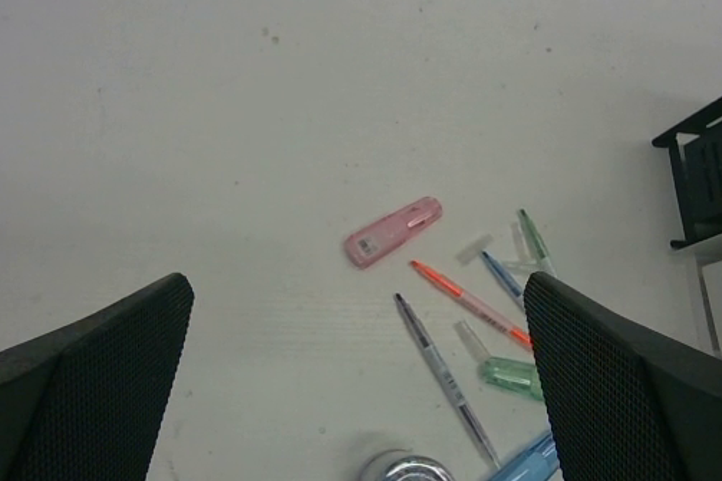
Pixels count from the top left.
Which direction, left or right, aligns the end effector with the orange pen?
Right
How far does the orange pen lie from the point of view of this shot in meters?
0.433 m
